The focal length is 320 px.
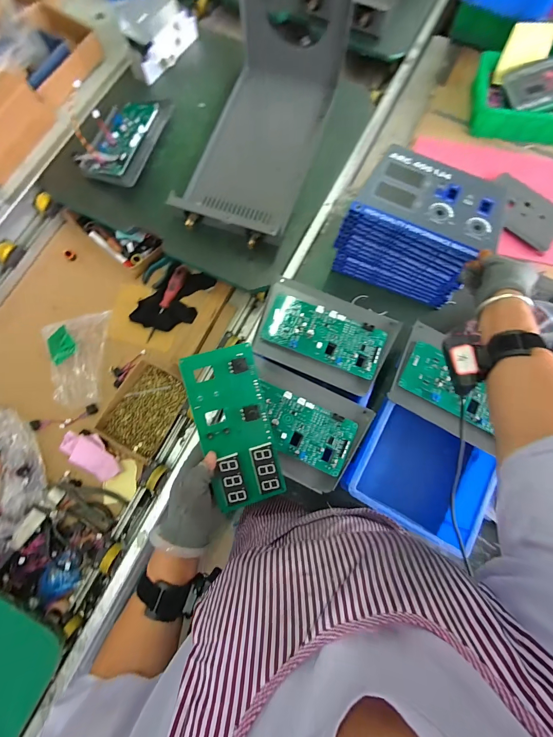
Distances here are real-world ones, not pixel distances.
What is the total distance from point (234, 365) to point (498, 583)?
0.316 metres

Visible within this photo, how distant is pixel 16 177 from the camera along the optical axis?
2.351ft

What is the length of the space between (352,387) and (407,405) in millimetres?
91

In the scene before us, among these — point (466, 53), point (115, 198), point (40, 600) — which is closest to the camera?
point (40, 600)

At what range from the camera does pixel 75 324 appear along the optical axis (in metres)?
0.682

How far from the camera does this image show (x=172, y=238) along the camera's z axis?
2.205ft

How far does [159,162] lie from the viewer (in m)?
0.714

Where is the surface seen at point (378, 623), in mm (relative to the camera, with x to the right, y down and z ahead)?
(69, 174, 220)

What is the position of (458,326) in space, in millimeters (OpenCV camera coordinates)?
(355, -83, 629)

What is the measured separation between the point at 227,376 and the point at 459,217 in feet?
1.407

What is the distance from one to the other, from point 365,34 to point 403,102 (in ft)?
0.590

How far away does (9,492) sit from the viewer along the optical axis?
602mm

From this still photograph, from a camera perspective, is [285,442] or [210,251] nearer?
[285,442]

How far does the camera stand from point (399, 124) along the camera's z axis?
80.4cm

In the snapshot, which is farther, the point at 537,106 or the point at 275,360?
the point at 537,106

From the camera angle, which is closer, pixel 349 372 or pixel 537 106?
pixel 349 372

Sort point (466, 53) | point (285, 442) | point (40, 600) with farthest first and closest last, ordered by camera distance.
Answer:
point (466, 53) > point (40, 600) > point (285, 442)

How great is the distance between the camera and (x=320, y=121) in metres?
0.752

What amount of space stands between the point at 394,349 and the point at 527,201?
504 millimetres

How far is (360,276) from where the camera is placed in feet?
2.131

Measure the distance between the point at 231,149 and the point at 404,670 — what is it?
0.902 m

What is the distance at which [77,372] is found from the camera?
65.9 centimetres

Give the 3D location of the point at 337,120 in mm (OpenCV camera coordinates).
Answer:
(142, -576, 745)
